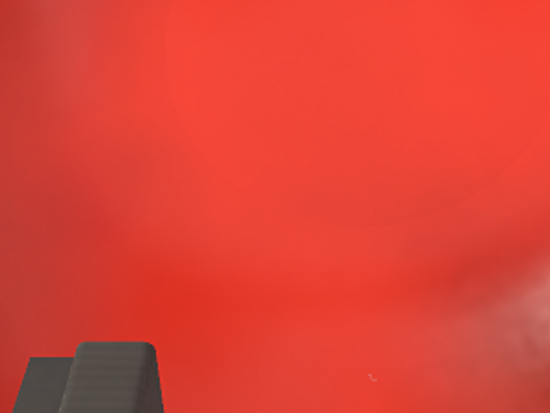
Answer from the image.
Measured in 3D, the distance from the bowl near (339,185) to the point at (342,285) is 0.9 inches.
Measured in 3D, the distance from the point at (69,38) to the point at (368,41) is 2.0 inches.
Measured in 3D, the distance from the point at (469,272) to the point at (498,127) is 1.3 inches.
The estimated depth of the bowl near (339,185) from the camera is 7.2 inches.
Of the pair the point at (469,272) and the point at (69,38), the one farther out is the point at (469,272).
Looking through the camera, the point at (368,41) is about 6.5 inches away.
